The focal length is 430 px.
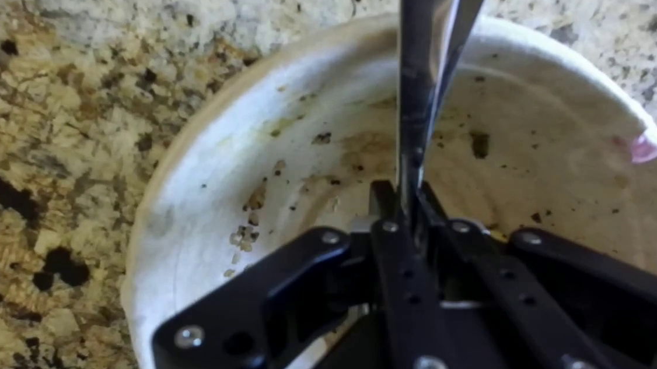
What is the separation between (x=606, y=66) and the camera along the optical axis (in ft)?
0.65

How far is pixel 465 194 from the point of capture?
204mm

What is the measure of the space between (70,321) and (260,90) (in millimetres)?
172

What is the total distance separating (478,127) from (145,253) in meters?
0.14

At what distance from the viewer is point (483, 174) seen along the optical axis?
19.9cm

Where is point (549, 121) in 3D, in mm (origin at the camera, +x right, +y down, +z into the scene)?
(82, -24, 160)

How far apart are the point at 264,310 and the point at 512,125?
13.0 centimetres

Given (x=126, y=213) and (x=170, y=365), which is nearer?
(x=170, y=365)

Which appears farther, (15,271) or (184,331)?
(15,271)

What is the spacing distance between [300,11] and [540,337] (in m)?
0.16

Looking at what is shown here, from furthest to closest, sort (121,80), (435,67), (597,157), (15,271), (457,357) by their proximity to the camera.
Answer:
(15,271) → (121,80) → (597,157) → (435,67) → (457,357)

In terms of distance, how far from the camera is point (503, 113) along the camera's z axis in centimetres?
16.9

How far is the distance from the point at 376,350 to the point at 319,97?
0.10 metres

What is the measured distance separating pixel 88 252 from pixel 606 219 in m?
0.23

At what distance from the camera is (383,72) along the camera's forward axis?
0.482 feet

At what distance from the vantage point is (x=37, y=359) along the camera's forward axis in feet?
0.74

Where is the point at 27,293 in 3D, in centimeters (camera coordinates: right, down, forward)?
(-15.1, 5.5, 21.5)

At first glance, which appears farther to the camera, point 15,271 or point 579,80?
point 15,271

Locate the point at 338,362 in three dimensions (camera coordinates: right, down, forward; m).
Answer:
(0.002, 0.033, 0.081)

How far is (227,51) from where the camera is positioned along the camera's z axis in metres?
0.19

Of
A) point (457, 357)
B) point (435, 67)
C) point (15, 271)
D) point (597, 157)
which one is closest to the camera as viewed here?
point (457, 357)

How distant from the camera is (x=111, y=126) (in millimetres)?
197

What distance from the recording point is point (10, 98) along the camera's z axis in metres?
0.19
